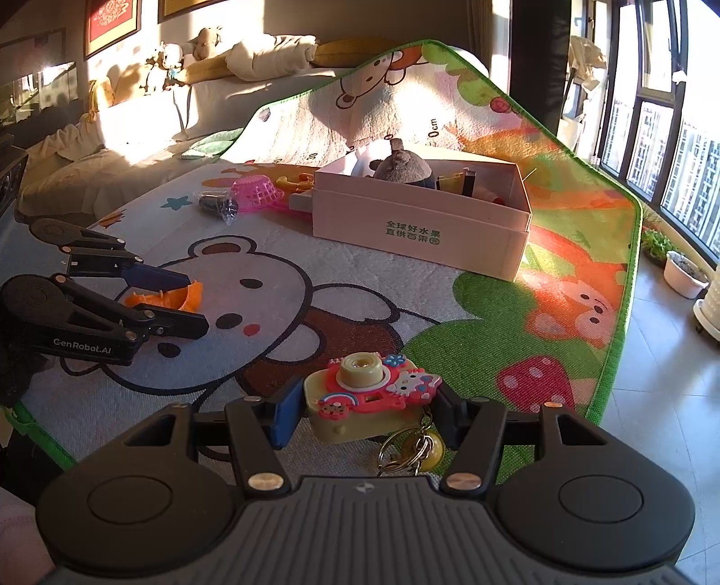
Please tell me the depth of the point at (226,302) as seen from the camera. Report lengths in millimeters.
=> Somewhere near 248 mm.
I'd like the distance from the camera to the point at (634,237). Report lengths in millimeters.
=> Roughly 341 mm.
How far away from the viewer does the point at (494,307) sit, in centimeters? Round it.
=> The point at (494,307) sits about 26 cm away.
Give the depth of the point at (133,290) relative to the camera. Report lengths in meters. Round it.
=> Its depth is about 0.25 m.
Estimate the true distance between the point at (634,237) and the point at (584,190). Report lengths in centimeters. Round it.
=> I get 15 cm.
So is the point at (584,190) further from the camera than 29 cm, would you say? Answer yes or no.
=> Yes.
